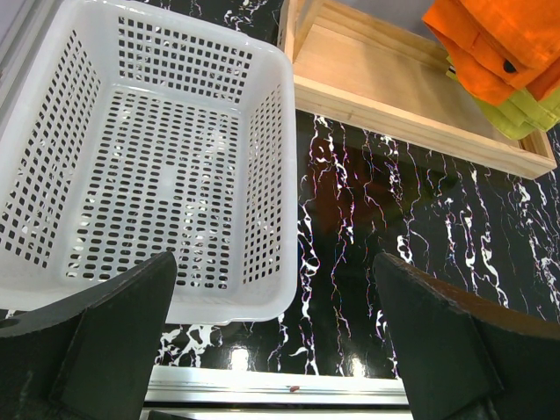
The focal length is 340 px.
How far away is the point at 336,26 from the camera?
664 millimetres

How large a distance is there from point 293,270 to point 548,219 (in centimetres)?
61.8

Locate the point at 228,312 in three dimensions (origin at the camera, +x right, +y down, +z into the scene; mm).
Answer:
(-45, 89, 295)

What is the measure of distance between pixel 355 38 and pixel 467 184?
357mm

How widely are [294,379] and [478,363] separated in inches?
14.08

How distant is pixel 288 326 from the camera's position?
413 mm

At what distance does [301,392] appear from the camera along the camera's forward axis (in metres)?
0.387

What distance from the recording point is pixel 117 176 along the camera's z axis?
41.1cm

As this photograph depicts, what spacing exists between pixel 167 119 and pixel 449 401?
0.464 metres

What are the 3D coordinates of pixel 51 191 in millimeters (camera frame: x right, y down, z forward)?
(-230, -18, 342)

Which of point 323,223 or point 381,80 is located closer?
point 323,223

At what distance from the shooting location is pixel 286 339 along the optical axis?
1.332 ft

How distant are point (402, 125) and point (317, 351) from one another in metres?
0.393

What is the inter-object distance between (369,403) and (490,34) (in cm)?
51.4

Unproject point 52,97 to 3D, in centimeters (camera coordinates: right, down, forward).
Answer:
(-22.4, -11.1, 33.6)

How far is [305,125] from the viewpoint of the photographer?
55.4cm

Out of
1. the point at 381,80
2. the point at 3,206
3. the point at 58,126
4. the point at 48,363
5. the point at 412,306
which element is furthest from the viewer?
the point at 381,80

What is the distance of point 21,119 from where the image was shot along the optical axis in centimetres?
29.9

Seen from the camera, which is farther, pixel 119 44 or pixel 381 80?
pixel 381 80

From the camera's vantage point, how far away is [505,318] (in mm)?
75

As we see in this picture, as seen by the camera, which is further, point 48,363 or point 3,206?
point 3,206

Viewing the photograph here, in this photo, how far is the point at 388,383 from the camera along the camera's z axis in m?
0.424

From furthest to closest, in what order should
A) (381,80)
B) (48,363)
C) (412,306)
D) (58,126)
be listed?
(381,80) → (58,126) → (412,306) → (48,363)
